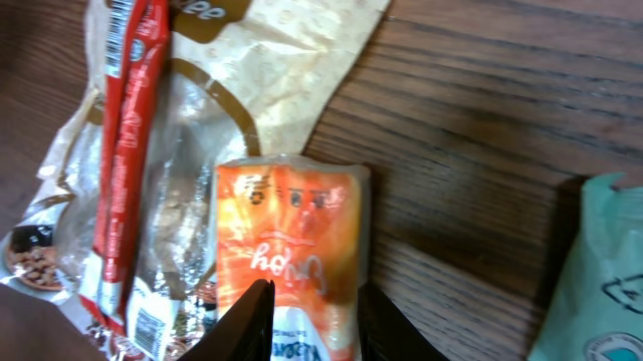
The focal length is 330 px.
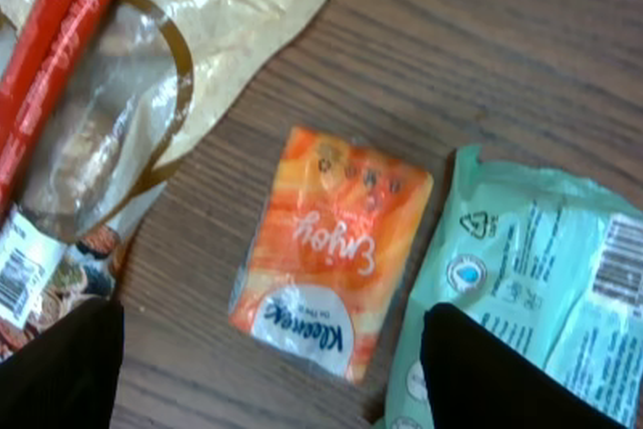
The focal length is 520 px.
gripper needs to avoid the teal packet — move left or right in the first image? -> Left
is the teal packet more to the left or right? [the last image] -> Right
